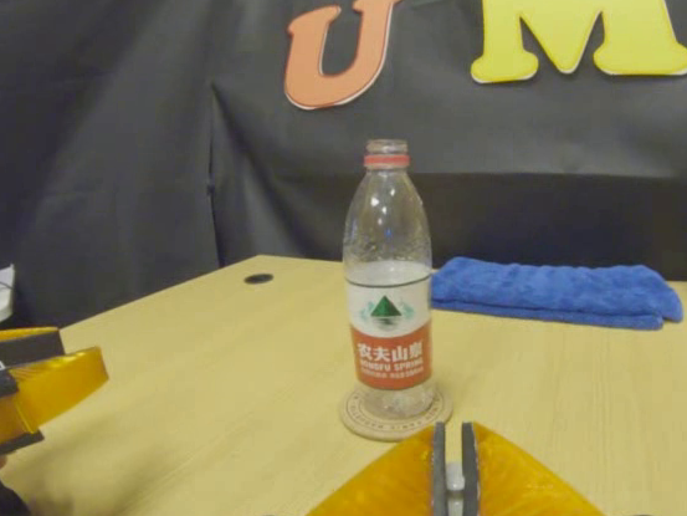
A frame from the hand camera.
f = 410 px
Input: What's the distance to point [447, 51] from the camera position (inches)? Number only.
Output: 24
Input: Estimate the camera's range to the folded blue towel at [554, 289]. (Unit: inches) Number only.
Output: 19
Input: What's the distance to point [331, 154] from the camera position (inches)? Number only.
Output: 31
Input: Where along the depth axis is point [309, 15], counting from the camera (inches)? Number only.
Output: 31
Input: Depth reading at the round coaster at [354, 422] (inches)? Number only.
Output: 12
Input: How far are point [331, 154] and the round coaster at [354, 422] from each other (inches)? Number only.
Output: 24
